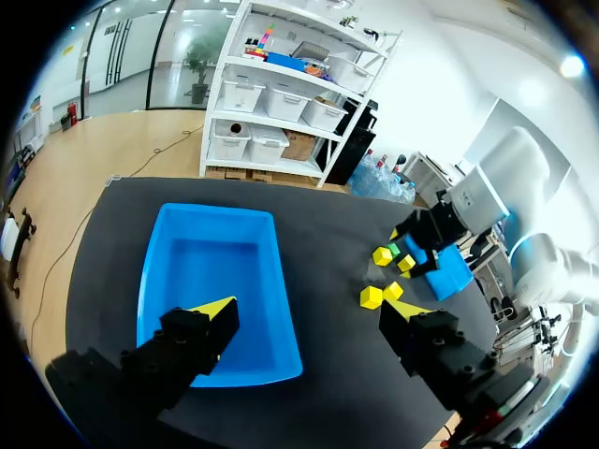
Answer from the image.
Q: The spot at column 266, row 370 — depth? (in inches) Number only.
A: 8.0
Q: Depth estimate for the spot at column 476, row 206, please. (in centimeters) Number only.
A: 21.7
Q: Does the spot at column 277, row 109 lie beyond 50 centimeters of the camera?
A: Yes
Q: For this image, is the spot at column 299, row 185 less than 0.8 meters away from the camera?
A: No
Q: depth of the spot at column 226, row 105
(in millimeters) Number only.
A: 1076
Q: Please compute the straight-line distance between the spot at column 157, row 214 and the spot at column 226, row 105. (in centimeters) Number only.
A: 118.6
